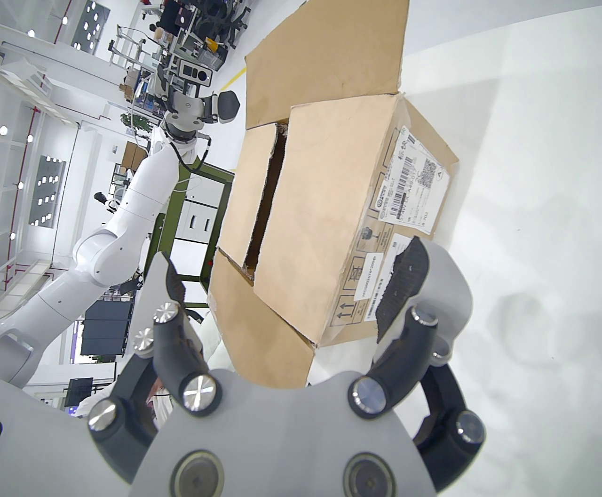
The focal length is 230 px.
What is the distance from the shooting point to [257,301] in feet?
0.95

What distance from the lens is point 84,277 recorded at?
46.6 centimetres

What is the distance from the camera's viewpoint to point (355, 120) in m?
0.20

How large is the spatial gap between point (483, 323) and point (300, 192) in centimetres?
24.7

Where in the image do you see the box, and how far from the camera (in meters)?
[320,197], 0.224 meters

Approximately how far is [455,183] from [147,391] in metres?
0.34

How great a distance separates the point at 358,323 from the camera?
236mm

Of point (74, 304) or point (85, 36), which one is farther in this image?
point (85, 36)

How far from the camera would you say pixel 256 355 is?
0.28 m

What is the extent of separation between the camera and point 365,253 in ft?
0.67

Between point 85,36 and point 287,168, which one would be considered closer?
point 287,168

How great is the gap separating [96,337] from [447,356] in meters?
5.73

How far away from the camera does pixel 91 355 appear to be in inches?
156.87

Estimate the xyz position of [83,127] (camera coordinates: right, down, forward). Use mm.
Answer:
(-5001, -2659, 5024)

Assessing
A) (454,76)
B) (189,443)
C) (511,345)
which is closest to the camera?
(189,443)

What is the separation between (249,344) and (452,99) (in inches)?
16.82

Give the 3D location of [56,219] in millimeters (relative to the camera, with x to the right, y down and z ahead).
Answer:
(-5565, -453, 4948)

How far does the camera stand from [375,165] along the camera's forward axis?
0.594 ft
